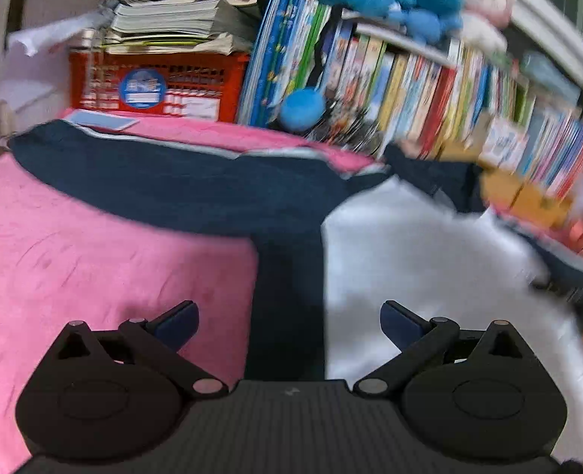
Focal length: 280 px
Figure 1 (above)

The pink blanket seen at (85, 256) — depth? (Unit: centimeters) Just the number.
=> 17
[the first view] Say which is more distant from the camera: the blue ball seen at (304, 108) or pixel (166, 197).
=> blue ball seen at (304, 108)
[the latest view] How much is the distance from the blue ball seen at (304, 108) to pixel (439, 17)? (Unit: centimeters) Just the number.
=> 34
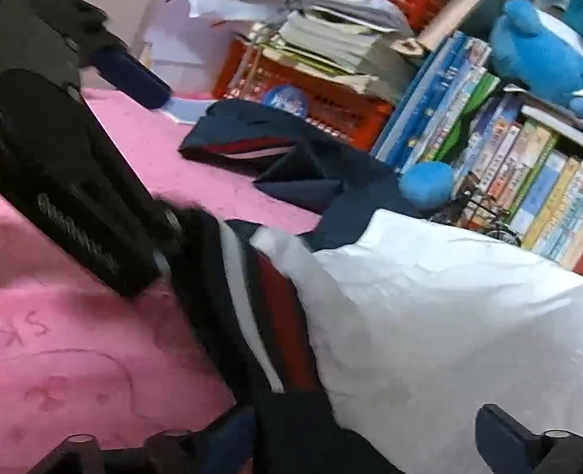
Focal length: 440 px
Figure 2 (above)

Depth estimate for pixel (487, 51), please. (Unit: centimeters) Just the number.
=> 56
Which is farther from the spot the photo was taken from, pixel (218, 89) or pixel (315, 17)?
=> pixel (218, 89)
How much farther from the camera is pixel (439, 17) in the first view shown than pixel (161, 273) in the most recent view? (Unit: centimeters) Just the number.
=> 21
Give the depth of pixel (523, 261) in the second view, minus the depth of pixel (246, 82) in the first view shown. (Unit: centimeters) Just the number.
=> -9
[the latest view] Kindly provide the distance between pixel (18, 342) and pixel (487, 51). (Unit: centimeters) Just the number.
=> 64
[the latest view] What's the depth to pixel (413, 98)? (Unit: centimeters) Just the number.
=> 62
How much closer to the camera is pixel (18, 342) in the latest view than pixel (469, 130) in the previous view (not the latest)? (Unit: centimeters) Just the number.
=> 32
